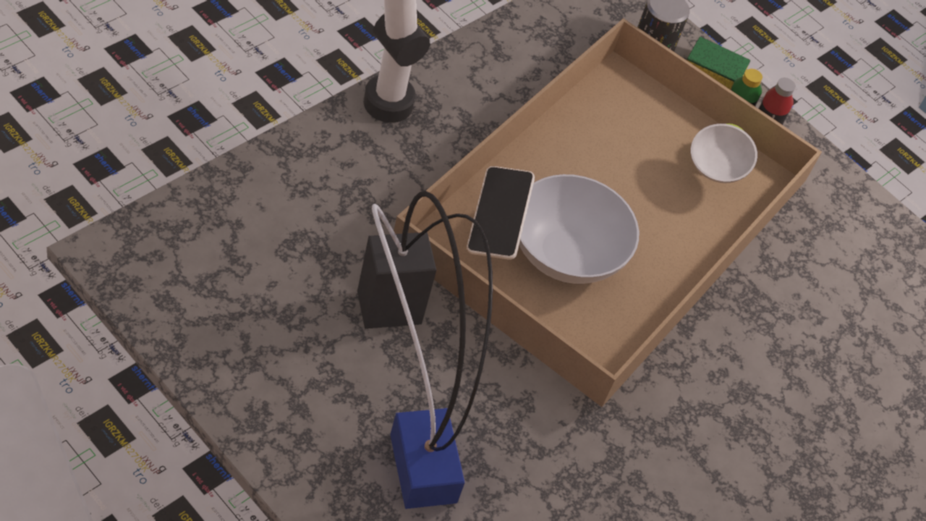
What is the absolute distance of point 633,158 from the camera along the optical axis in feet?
8.16

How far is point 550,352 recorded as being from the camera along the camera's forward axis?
219.9 cm

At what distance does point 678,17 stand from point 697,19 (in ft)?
4.87

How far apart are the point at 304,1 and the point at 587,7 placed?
1.27m

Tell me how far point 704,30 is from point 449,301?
76.46 inches

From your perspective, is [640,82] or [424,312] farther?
[640,82]

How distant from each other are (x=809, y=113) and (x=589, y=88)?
1.46 m

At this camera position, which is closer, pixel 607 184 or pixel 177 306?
pixel 177 306

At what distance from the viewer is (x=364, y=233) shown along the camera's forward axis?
2308mm

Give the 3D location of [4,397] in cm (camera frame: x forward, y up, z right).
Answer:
(249.4, -22.3, -74.7)

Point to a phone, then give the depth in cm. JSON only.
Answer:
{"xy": [501, 212], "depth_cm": 227.8}

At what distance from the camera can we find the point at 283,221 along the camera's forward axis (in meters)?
2.29

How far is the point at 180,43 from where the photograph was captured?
11.909 ft

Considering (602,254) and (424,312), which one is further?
(602,254)

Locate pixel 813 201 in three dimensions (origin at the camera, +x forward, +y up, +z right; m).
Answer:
(2.505, 0.096, 0.573)

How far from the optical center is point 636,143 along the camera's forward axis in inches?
98.74

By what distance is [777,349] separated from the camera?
91.13 inches

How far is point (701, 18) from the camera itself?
3994mm

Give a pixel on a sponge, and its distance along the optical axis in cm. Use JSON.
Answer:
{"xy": [718, 61], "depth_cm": 260.4}
